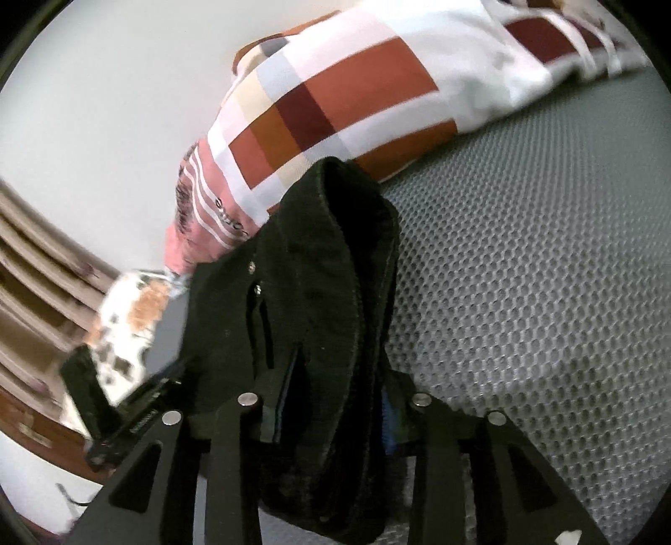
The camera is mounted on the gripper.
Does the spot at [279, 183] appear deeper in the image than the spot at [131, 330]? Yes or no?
no

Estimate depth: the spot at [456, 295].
Its depth is about 12.2 centimeters.

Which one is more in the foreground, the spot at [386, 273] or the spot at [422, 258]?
The spot at [386, 273], I think.

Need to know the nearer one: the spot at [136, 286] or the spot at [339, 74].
It's the spot at [339, 74].

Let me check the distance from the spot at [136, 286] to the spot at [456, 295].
Roughly 91.3 centimeters in a straight line.

